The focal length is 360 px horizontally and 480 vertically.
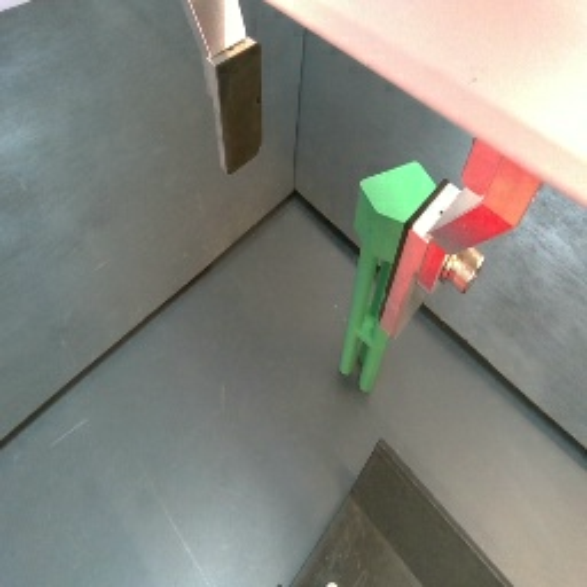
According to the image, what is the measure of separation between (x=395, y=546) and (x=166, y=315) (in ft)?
0.793

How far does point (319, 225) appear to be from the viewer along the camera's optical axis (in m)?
0.397

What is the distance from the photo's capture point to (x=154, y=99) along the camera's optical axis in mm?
327

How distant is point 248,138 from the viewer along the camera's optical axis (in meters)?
0.138

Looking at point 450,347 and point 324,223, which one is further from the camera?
point 324,223

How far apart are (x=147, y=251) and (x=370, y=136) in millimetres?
234

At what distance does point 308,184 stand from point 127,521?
0.966ft

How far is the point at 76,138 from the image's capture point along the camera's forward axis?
0.973 feet

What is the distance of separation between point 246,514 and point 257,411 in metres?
0.061

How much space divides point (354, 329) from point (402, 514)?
3.97 inches

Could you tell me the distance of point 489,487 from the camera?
10.64 inches

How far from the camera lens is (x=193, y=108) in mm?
346

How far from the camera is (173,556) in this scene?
0.248 metres

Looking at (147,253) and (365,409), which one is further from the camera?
(147,253)

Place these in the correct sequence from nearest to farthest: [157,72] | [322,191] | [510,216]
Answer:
1. [510,216]
2. [157,72]
3. [322,191]

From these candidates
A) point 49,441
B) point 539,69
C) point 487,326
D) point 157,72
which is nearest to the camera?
point 539,69

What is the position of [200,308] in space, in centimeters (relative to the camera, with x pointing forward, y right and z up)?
(34.6, -8.3, -0.9)

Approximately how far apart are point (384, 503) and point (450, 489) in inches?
2.40

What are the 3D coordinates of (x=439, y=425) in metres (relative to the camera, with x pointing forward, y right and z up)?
(0.293, 0.125, -0.080)

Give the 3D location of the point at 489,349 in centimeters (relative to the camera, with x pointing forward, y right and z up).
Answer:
(30.6, 17.4, -3.5)

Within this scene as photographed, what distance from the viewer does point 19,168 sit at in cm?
27.7

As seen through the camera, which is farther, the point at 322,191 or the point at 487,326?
the point at 322,191

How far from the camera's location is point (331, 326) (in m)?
0.336
